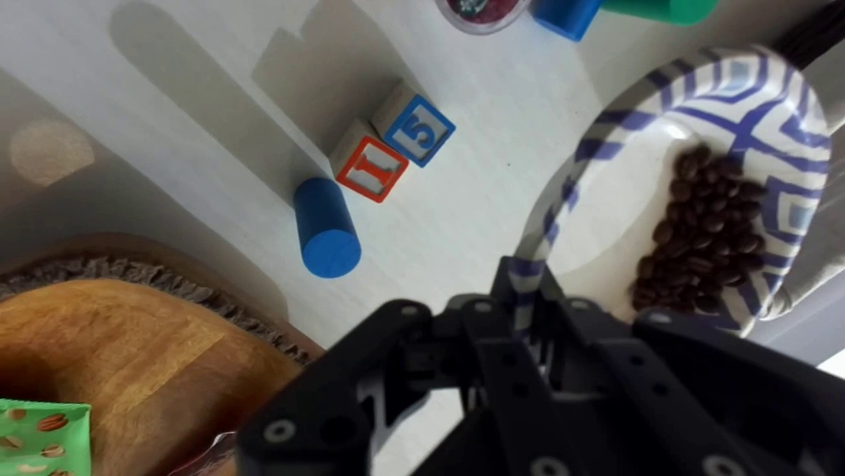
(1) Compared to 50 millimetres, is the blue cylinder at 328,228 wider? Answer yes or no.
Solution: No.
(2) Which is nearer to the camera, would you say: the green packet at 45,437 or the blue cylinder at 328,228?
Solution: The blue cylinder.
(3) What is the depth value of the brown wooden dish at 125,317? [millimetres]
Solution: ~272 millimetres.
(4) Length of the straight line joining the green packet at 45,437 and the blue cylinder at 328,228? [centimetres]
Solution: ~20.8 centimetres.
